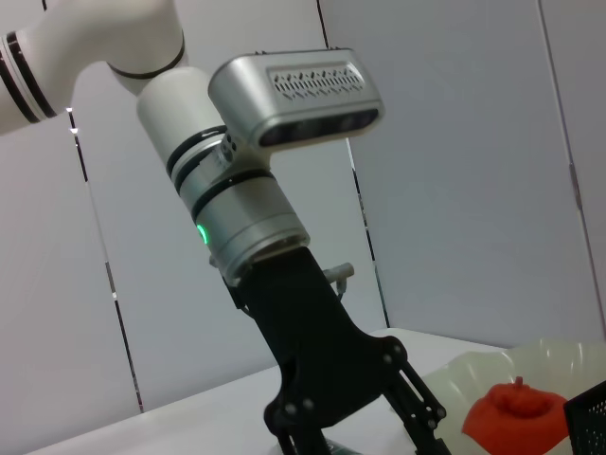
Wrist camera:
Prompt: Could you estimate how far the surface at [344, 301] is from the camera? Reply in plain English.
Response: 0.940 m.

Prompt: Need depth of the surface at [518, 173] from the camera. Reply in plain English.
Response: The depth is 0.649 m.

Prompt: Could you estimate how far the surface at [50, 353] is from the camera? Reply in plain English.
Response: The depth is 0.781 m.

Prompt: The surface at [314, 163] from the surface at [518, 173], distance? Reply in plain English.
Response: approx 0.361 m

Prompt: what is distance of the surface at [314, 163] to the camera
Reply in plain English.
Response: It's about 0.927 m away.

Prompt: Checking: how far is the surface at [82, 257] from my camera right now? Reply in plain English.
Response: Somewhere near 0.801 m.

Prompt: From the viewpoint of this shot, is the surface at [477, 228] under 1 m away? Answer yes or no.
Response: Yes

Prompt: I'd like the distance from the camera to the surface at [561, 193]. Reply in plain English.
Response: I'd say 0.606 m.

